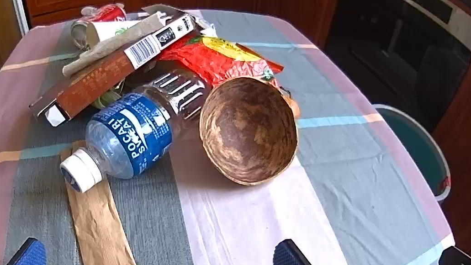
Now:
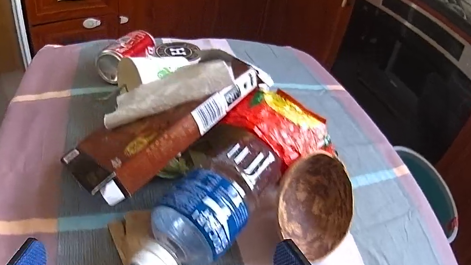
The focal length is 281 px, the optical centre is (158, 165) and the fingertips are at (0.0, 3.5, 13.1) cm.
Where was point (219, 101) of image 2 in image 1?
[151, 41]
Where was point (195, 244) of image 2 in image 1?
[113, 150]
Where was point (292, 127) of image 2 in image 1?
[224, 59]
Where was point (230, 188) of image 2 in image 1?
[153, 108]
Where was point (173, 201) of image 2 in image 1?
[97, 115]
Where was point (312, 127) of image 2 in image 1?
[248, 60]
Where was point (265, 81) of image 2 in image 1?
[205, 27]
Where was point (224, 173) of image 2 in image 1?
[148, 94]
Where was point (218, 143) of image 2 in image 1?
[151, 76]
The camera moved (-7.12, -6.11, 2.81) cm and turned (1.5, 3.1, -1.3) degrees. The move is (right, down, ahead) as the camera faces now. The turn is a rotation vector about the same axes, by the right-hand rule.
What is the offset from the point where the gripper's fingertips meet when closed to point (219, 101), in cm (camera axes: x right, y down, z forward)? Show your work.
Same point in image 1: (151, 41)
Lens distortion: small
Corrected for the turn = (151, 41) rotated by (-1.5, -3.1, 1.3) degrees = (139, 49)
Shift in x = 139 - 219 = -80 px
Pixels from centre = 139 - 158 = -19 px
Depth = (focal length * move right - pixels from centre * move ahead) / shift = (281 * (-7.12) - (-19) * 2.81) / (-80) = (-2000.72 - (-53.39)) / (-80) = -1947.33 / (-80) = 24.3 cm
Right of the camera: about 5.5 cm
Down from the camera: about -5.7 cm
From the fingertips = (right, down, depth) - fingertips = (5.5, -5.7, 24.3) - (0.0, 3.5, 13.1) = (5.5, -9.2, 11.2) cm
Between the fingers? no
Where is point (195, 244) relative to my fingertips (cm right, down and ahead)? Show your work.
Same point in image 1: (113, 150)
Lens distortion: small
Corrected for the turn = (113, 150) rotated by (-1.5, -3.1, 1.3) degrees = (98, 156)
Shift in x = 98 - 195 = -97 px
Pixels from centre = 98 - 158 = -60 px
Depth = (focal length * move right - pixels from centre * move ahead) / shift = (281 * (-7.12) - (-60) * 2.81) / (-97) = (-2000.72 - (-168.6)) / (-97) = -1832.12 / (-97) = 18.9 cm
Right of the camera: about 2.6 cm
Down from the camera: about 5.5 cm
From the fingertips = (right, down, depth) - fingertips = (2.6, 5.5, 18.9) - (0.0, 3.5, 13.1) = (2.6, 2.0, 5.8) cm
Between the fingers? no
